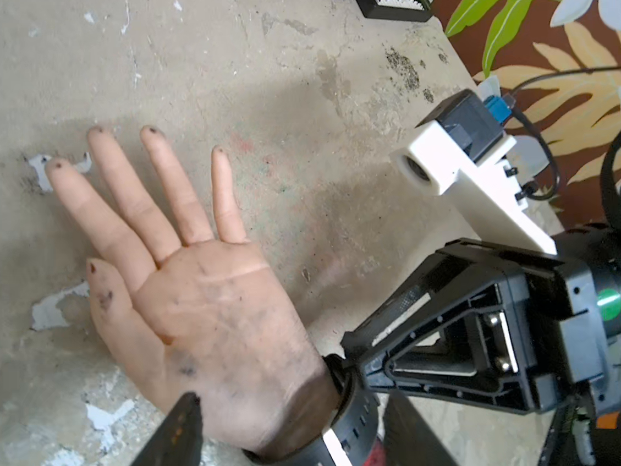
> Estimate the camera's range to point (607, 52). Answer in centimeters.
49.4 cm
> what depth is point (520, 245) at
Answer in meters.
0.201 m
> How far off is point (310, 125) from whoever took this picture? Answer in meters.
0.328 m
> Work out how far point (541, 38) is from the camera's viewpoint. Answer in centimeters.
53.5 cm
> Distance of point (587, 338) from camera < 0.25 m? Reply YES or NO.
YES
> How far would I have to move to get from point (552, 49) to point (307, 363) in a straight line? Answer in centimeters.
57.9 cm
